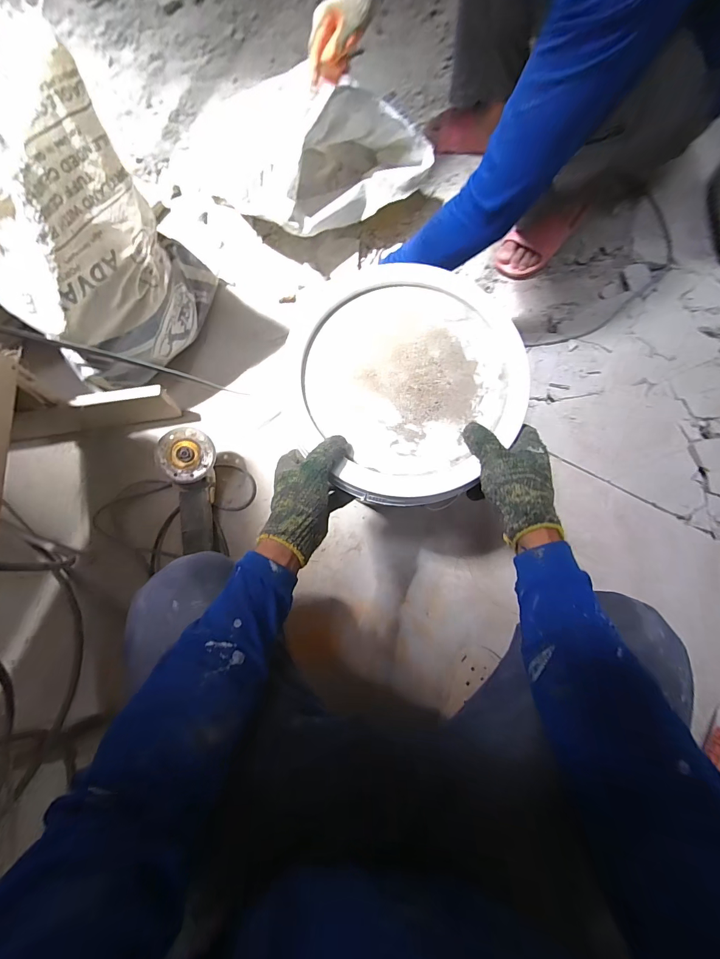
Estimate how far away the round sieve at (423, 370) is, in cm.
48.4
